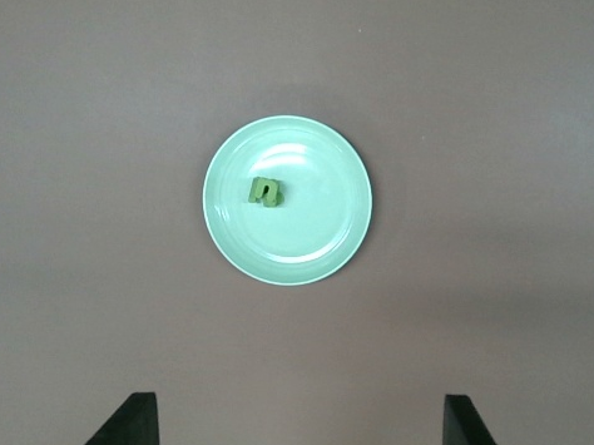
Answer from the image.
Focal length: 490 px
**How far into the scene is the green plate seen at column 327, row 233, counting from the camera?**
roughly 59.4 cm

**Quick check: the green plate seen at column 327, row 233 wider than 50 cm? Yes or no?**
no

